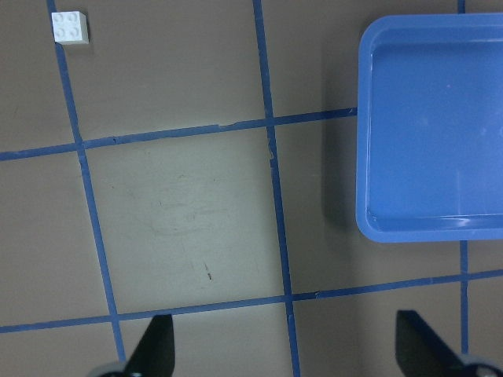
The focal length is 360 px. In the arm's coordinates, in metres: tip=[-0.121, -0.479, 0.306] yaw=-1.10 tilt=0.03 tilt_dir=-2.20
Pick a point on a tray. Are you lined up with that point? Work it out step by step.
Tray: pixel (430, 157)
Spot straight below the gripper: (261, 200)
Offset right in the picture: about 0.215 m
Offset up in the picture: about 0.051 m
Picture right, in the arm's axes = (cos(yaw), sin(yaw)) = (cos(-1.10), sin(-1.10)) = (0.454, -0.891)
Picture up, in the arm's axes = (-sin(yaw), cos(yaw)) = (0.891, 0.454)
Move = offset right * picture right + offset up * picture up = 0.215 * (0.454, -0.891) + 0.051 * (0.891, 0.454) = (0.143, -0.168) m
New position = tip + move = (-0.121, -0.479) + (0.143, -0.168) = (0.022, -0.647) m
Length of the move = sqrt(0.143^2 + (-0.168)^2) = 0.221 m
Lined up (within 0.02 m)? 0.221 >= 0.02, so no
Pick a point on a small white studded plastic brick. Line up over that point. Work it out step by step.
Small white studded plastic brick: pixel (68, 23)
Spot straight below the gripper: (261, 200)
Offset right in the picture: about -0.217 m
Offset up in the picture: about 0.215 m
Picture right, in the arm's axes = (cos(yaw), sin(yaw)) = (cos(-1.10), sin(-1.10)) = (0.454, -0.891)
Picture up, in the arm's axes = (-sin(yaw), cos(yaw)) = (0.891, 0.454)
Move = offset right * picture right + offset up * picture up = -0.217 * (0.454, -0.891) + 0.215 * (0.891, 0.454) = (0.093, 0.291) m
New position = tip + move = (-0.121, -0.479) + (0.093, 0.291) = (-0.028, -0.188) m
Length of the move = sqrt(0.093^2 + 0.291^2) = 0.305 m
Lined up before moving (within 0.02 m)? 0.305 >= 0.02, so no
